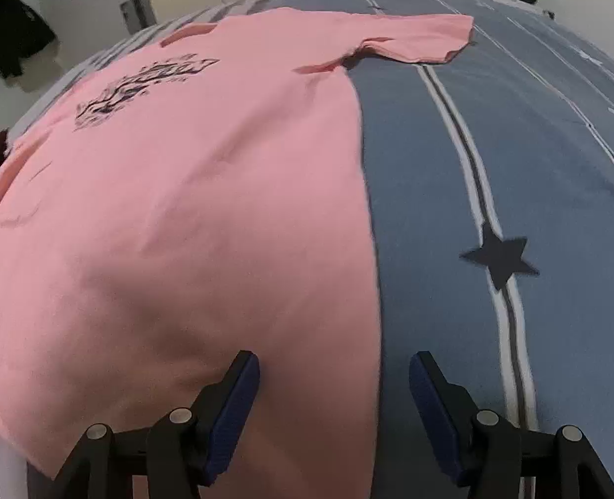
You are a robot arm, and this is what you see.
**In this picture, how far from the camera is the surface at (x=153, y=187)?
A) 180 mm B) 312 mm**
A)

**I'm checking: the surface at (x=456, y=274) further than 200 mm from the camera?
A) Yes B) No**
B)

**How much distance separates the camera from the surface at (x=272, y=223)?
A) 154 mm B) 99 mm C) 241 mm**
A)

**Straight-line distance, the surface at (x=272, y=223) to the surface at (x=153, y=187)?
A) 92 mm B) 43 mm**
A)

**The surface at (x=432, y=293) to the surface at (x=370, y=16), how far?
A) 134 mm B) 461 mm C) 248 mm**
B)

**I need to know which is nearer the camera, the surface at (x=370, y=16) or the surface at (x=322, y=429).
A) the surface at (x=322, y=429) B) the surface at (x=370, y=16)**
A)

